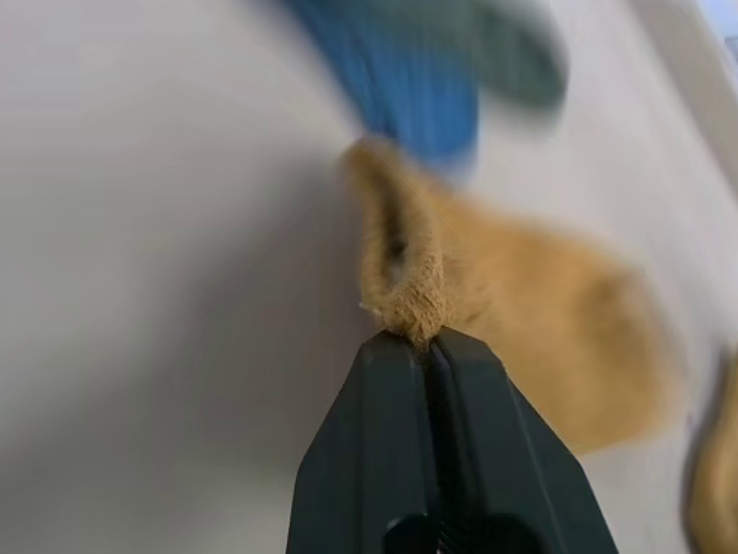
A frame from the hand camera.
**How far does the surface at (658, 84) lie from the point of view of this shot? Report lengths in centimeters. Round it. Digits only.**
41

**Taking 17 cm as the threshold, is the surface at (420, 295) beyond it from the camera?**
No.

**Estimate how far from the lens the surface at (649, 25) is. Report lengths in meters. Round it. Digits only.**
0.45

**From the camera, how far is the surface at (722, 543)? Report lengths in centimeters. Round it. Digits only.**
21

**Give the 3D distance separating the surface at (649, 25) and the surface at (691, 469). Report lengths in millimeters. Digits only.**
360

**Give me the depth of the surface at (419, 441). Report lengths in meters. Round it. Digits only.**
0.07

